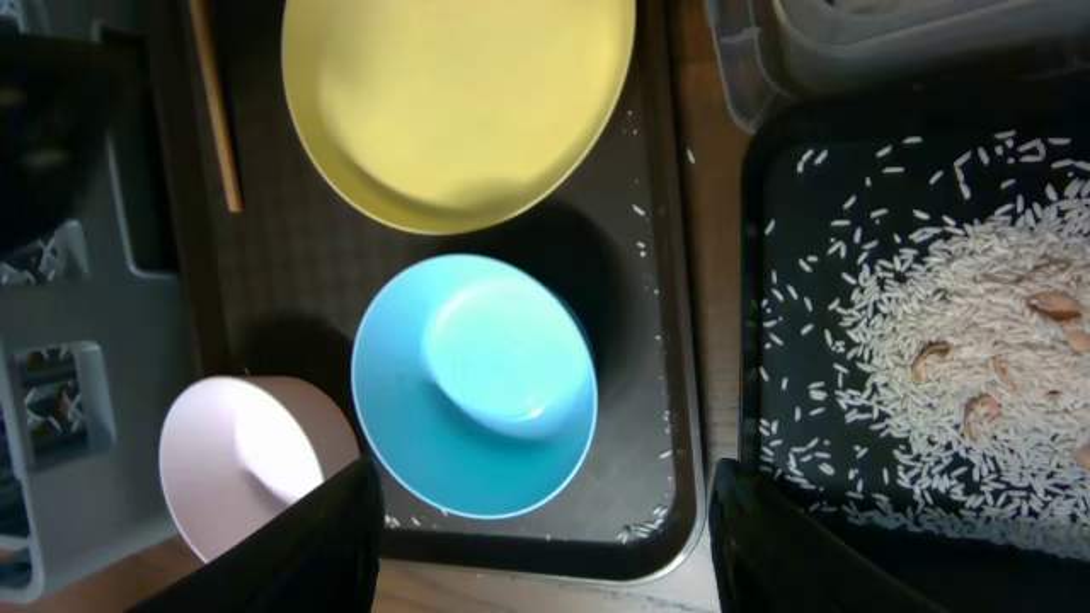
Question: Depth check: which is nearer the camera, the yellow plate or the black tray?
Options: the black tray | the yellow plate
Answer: the black tray

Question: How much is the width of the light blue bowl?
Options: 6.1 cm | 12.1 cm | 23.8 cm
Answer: 12.1 cm

